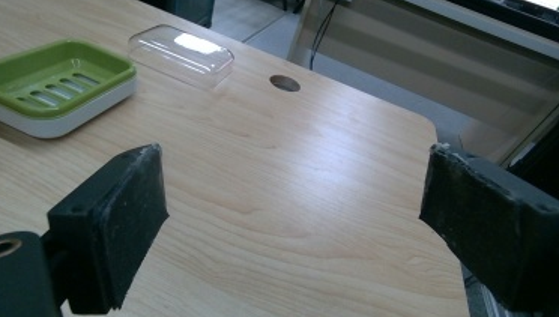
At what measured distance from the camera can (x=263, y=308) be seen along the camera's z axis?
8.92 inches

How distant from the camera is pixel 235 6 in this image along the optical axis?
2421 millimetres

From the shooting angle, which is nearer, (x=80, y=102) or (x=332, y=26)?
(x=80, y=102)

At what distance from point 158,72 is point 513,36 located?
1.178m

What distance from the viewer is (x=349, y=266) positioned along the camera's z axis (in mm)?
272

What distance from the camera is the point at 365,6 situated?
1165mm

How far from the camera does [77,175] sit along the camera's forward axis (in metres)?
0.269

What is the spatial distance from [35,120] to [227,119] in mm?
184

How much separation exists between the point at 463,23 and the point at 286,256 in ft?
3.911

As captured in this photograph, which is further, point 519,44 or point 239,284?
point 519,44

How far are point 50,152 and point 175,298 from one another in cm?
17.4

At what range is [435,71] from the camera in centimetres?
122.3

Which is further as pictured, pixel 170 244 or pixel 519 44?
pixel 519 44

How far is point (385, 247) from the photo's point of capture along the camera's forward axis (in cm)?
29.7

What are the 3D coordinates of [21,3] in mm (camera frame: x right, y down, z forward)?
(-376, -226, 463)

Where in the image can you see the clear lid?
(182, 54)

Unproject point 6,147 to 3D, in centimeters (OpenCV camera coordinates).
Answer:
(-23.1, -0.9, 27.1)

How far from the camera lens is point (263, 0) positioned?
9.066 feet
